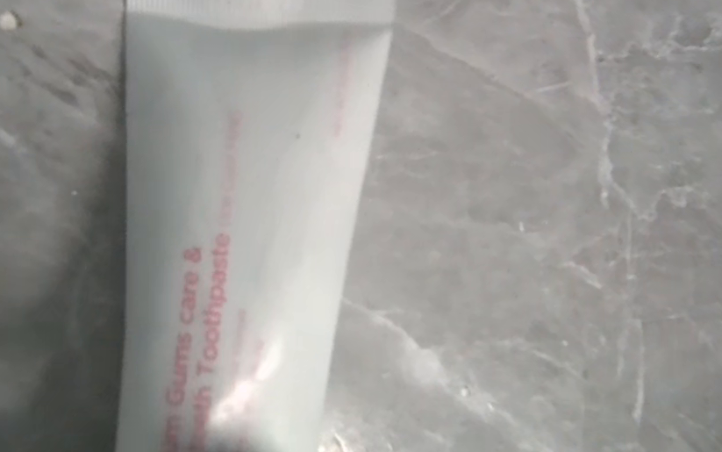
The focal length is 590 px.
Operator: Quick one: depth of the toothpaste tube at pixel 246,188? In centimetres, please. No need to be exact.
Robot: around 10 centimetres
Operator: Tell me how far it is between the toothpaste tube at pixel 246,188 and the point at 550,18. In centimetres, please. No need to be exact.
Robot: around 11 centimetres
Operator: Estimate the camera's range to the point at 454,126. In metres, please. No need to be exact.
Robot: around 0.15 metres
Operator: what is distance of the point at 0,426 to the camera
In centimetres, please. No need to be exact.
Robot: around 9 centimetres
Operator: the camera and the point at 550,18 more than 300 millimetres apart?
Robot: no
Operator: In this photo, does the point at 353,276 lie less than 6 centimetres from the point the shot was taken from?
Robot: no
